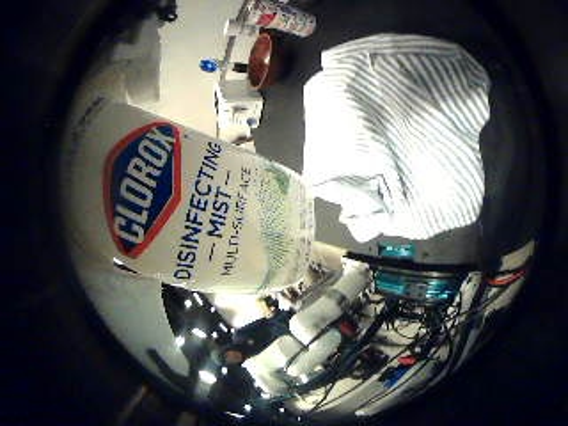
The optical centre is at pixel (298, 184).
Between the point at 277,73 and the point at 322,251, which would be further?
the point at 322,251

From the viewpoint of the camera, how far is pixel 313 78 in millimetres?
264

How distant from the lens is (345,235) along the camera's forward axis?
351 millimetres

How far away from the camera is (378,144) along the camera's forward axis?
0.18 metres

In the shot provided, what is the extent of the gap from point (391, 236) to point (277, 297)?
205.0cm

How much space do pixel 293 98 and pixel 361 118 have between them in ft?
0.88

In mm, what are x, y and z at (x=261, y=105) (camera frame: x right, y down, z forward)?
(-171, -318, 521)

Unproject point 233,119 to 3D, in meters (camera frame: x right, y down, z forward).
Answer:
(-0.290, -0.252, 0.503)

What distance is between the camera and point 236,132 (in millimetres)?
1260

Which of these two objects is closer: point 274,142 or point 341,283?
point 341,283

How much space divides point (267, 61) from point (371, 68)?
0.43m

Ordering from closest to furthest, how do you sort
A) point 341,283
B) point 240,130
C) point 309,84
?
point 309,84
point 341,283
point 240,130

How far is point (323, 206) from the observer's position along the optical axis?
1.289 feet

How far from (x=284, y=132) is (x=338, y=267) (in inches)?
78.89

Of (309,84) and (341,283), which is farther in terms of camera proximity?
(341,283)

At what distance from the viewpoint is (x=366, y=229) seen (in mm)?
267

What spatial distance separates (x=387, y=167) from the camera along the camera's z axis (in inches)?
6.79

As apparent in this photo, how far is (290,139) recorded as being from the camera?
1.443 ft

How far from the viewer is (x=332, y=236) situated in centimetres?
39.5

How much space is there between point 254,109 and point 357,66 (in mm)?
476

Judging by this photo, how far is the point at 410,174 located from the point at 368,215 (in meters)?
0.11

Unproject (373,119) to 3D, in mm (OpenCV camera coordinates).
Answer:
(110, -90, 178)

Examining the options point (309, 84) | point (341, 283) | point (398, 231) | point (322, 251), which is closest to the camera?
point (398, 231)
